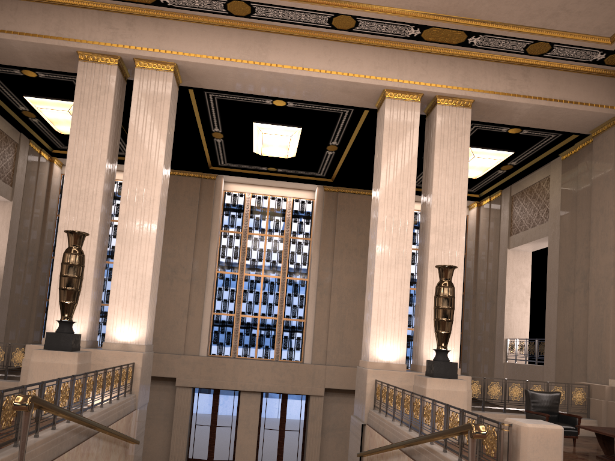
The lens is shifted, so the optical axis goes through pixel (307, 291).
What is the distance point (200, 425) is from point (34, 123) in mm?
9590

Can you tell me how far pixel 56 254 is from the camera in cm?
940

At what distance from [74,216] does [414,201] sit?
6282 millimetres

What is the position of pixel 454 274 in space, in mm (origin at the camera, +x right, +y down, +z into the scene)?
(2806, -329, 10113)

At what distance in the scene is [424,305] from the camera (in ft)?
33.1

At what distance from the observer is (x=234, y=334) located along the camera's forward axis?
1685 centimetres

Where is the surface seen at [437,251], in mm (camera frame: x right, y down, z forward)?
(2488, -754, 10125)

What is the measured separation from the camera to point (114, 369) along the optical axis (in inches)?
305

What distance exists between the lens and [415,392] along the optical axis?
28.6 ft

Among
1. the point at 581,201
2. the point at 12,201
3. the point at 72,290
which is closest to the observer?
the point at 72,290

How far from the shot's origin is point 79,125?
9.64 m

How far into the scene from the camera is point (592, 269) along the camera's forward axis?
1104cm

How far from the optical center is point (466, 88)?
10.3 m

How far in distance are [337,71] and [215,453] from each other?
11.4 metres

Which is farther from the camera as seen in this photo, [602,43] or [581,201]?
[581,201]

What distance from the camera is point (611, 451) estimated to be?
775cm

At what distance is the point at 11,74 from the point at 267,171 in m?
7.25

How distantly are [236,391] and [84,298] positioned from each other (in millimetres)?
7725

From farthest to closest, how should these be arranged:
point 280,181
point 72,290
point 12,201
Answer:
point 280,181 > point 12,201 > point 72,290

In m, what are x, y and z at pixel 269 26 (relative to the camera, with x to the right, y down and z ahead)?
(-0.72, -4.99, 9.95)

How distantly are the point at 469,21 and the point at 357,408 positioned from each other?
736cm

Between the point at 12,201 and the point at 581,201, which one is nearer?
the point at 581,201

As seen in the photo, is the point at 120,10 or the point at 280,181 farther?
the point at 280,181
